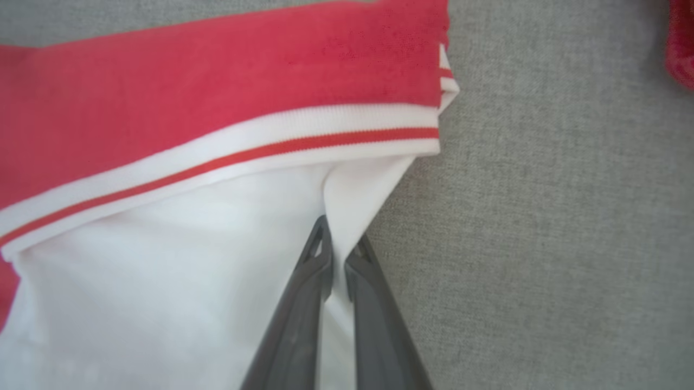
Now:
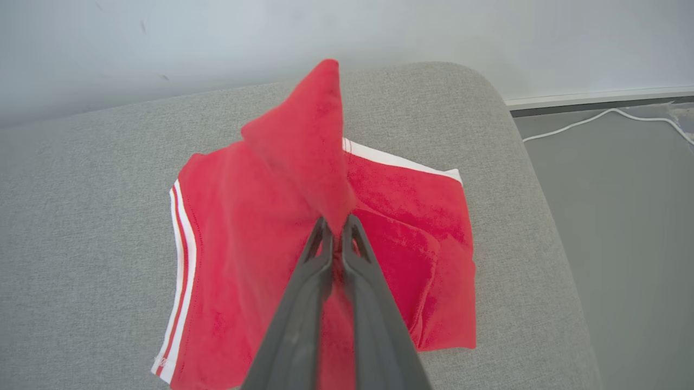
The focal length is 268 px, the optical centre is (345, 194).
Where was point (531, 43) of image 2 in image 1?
out of view
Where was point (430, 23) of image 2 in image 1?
out of view
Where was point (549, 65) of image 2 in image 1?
out of view
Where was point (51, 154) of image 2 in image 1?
out of view
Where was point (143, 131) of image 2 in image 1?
out of view
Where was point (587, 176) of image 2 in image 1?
out of view
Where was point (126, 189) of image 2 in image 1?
out of view
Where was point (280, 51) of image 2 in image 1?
out of view
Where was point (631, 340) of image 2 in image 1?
out of view
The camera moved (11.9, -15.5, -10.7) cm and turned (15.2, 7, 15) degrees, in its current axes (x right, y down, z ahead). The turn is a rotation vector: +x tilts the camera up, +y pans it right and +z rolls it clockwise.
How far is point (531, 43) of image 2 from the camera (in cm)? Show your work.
Match in image 1: out of view, so can't triangulate
Depth ≈ 40.1 cm
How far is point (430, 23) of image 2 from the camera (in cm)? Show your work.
Match in image 1: out of view, so can't triangulate
Depth ≈ 35.3 cm
